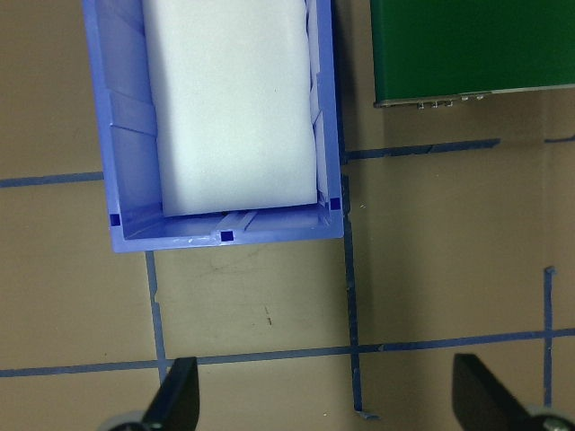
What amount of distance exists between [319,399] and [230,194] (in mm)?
284

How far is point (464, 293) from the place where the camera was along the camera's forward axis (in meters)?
0.508

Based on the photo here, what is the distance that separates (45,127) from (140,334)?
0.900 ft

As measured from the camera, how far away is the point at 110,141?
35.4cm

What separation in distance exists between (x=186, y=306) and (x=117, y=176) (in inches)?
8.37

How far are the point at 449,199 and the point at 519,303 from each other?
0.157 meters

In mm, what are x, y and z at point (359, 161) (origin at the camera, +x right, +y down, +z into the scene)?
(81, -64, 490)

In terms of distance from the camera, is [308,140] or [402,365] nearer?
[308,140]

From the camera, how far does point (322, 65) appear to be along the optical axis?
1.137 feet

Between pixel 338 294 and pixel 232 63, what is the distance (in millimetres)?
294

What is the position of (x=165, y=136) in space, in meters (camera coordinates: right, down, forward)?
(-0.138, -0.088, 0.456)

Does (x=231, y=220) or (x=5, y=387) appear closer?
(x=231, y=220)

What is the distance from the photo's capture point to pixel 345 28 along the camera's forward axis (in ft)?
1.547

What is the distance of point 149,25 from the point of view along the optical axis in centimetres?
44.3

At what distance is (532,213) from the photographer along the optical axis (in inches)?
19.48

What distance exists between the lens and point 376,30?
0.410 metres

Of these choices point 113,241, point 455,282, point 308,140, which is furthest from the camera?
point 455,282

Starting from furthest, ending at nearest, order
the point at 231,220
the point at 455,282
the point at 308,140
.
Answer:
the point at 455,282
the point at 308,140
the point at 231,220

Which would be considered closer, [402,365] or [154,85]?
[154,85]

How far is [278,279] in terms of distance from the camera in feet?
1.668

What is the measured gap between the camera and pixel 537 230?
0.497m

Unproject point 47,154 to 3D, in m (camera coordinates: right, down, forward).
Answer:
(-0.290, -0.073, 0.493)

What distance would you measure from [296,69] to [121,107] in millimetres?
185
